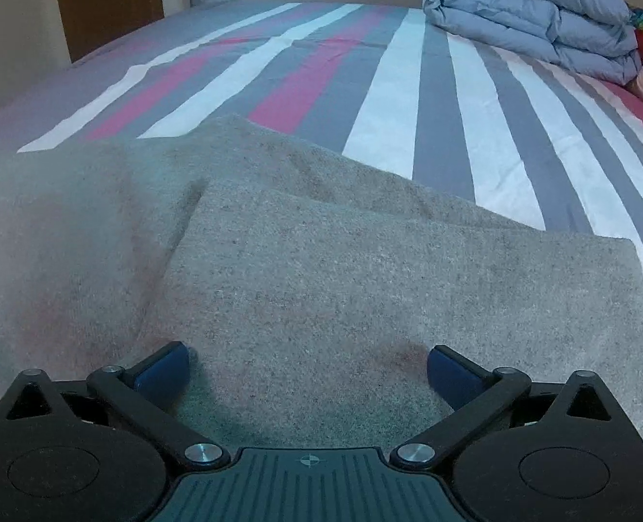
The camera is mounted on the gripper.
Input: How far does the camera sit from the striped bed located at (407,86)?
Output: 338 mm.
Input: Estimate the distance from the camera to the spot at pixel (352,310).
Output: 134 mm.
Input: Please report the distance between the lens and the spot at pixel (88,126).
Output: 291 mm.
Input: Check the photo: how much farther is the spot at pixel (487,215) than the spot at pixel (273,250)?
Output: 26 mm.
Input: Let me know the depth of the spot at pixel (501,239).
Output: 173 mm.
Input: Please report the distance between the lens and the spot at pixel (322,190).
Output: 200 mm.
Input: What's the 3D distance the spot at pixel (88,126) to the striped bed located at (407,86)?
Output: 334 mm.
